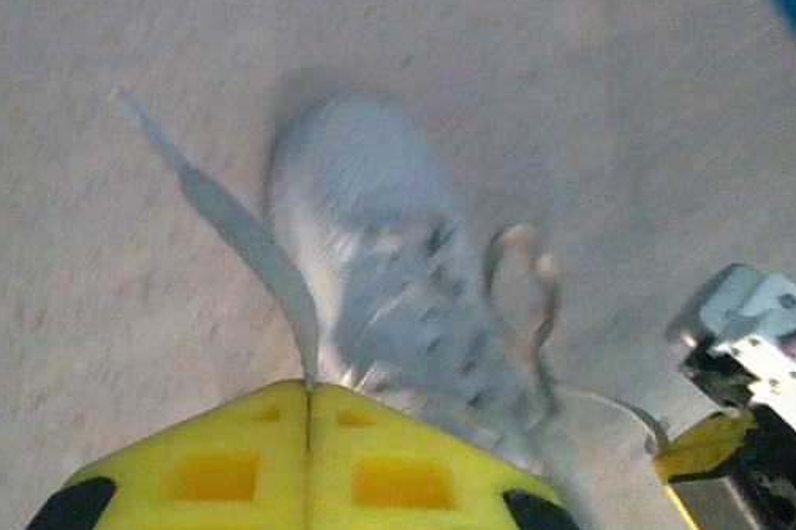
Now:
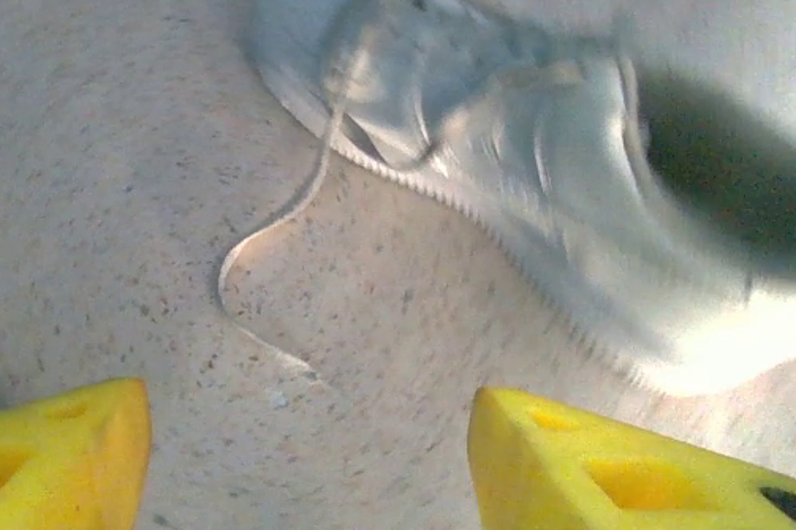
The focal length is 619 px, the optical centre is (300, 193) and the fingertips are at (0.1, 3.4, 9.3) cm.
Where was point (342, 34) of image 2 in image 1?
[354, 216]
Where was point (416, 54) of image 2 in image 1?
[394, 291]
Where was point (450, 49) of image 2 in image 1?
[419, 316]
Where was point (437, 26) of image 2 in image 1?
[428, 281]
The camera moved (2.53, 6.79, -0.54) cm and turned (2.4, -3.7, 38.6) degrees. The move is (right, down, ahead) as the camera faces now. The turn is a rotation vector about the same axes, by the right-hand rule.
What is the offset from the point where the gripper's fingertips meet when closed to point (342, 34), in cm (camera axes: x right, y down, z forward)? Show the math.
Match in image 1: (354, 216)
Lens distortion: small
With the camera's turn undone = (354, 216) rotated by (-2.4, 3.7, -38.6) degrees = (403, 188)
Disparity in y = 188 - 34 = 154 px
Pixels from centre = 188 - 193 = -5 px
Depth = (focal length × move down - pixels from centre × move ahead) / disparity = (619 × 6.79 - (-5) × (-0.54)) / 154 = (4203.01 - 2.7) / 154 = 4200.31 / 154 = 27.3 cm
Right of the camera = (x - centre x) × depth / focal length = (342 - 300) × 27.3 / 619 = 1.9 cm
Down from the camera = (y - centre y) × depth / focal length = (34 - 193) × 27.3 / 619 = -7.0 cm
From the fingertips = (right, down, depth) - fingertips = (1.9, -7.0, 27.3) - (0.1, 3.4, 9.3) = (1.8, -10.4, 18.0) cm
Is that point where the fingertips would close? no
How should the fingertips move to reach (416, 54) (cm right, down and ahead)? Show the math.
Match in image 1: (394, 291)
Lens distortion: small
With the camera's turn undone = (394, 291) rotated by (-2.4, 3.7, -38.6) degrees = (483, 222)
Disparity in y = 222 - 54 = 168 px
Pixels from centre = 222 - 193 = 29 px
Depth = (focal length × move down - pixels from centre × move ahead) / disparity = (619 × 6.79 - 29 × (-0.54)) / 168 = (4203.01 - (-15.66)) / 168 = 4218.67 / 168 = 25.1 cm
Right of the camera = (x - centre x) × depth / focal length = (416 - 300) × 25.1 / 619 = 4.7 cm
Down from the camera = (y - centre y) × depth / focal length = (54 - 193) × 25.1 / 619 = -5.6 cm
From the fingertips = (right, down, depth) - fingertips = (4.7, -5.6, 25.1) - (0.1, 3.4, 9.3) = (4.6, -9.0, 15.8) cm
Is that point where the fingertips would close? no
